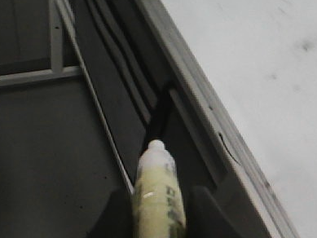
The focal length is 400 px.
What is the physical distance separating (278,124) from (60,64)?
111.7 cm

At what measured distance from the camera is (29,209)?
1124mm

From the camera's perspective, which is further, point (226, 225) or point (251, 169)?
point (251, 169)

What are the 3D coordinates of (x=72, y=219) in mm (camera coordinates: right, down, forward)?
(-241, 284, 1136)

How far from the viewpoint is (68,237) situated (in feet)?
3.625

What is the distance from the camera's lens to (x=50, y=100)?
1353 mm

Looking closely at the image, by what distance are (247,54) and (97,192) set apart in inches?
36.82

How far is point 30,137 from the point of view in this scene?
1.259 meters

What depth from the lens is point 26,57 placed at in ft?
4.095

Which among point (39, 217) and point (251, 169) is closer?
point (251, 169)

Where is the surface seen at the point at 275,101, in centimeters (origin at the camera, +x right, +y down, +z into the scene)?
(9.4, -1.4, 31.9)

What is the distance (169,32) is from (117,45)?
0.276 meters

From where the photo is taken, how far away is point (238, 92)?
1.107ft

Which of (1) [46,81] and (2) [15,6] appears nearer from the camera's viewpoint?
(2) [15,6]

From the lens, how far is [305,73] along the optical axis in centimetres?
31.5

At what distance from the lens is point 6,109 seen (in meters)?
1.297

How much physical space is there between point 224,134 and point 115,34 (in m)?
0.377
